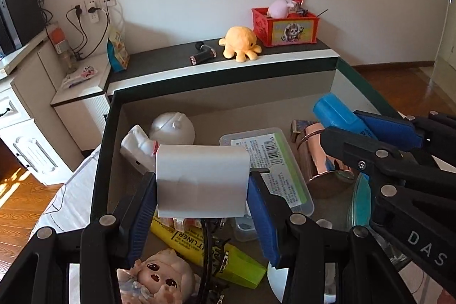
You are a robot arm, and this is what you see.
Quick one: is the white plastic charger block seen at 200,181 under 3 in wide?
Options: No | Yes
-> Yes
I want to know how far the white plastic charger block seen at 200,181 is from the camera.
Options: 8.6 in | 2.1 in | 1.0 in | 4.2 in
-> 4.2 in
